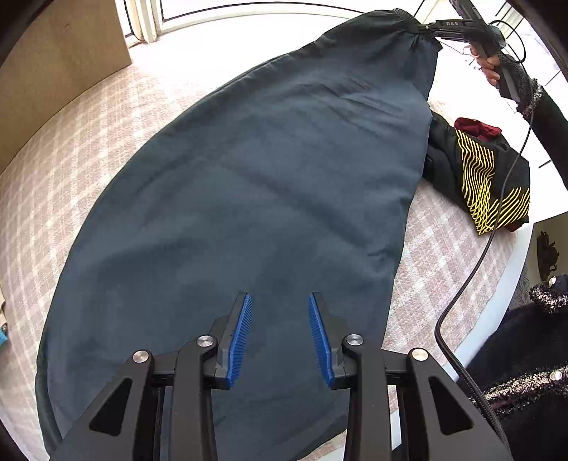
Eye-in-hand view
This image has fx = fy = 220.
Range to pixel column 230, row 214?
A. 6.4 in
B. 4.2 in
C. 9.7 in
A.
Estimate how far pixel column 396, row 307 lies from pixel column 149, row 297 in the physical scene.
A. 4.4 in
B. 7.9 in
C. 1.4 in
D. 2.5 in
B.
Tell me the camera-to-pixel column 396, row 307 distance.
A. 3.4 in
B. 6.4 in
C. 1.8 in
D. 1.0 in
B.
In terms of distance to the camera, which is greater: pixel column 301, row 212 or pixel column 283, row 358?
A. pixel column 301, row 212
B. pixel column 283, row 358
A.
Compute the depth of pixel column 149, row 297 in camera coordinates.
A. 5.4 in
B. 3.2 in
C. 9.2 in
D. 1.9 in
A.
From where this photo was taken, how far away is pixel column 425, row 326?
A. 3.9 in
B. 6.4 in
B.
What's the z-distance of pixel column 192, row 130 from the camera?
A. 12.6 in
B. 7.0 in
B.
